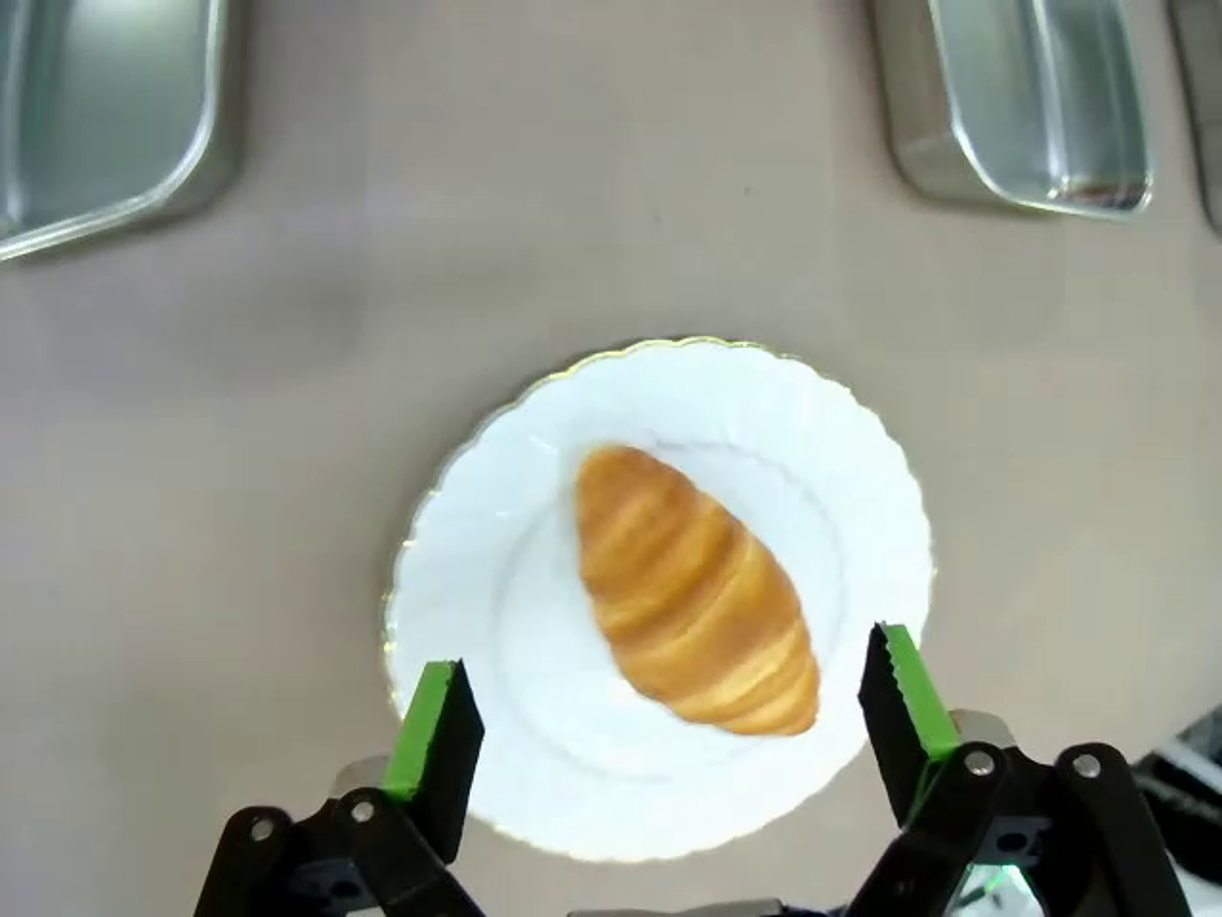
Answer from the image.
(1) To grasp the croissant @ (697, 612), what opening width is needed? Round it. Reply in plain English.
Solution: The real-world width of the croissant @ (697, 612) is close to 0.06m.
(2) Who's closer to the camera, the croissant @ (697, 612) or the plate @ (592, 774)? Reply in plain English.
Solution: Between the croissant @ (697, 612) and the plate @ (592, 774), the one more in the foreground is the croissant.
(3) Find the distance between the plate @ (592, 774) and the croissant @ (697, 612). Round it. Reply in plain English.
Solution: A straight line from the plate @ (592, 774) to the croissant @ (697, 612) would be 0.10m long.
